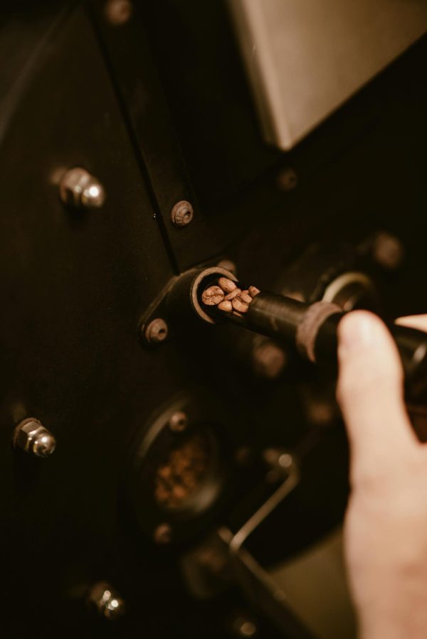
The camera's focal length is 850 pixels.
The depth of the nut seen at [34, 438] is 36.3 cm.
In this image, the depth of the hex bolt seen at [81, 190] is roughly 34.8 cm.
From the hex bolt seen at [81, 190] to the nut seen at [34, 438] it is 10.7 cm.
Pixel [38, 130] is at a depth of 33.4 cm.
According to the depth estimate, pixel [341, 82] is 37.4 cm from the camera.
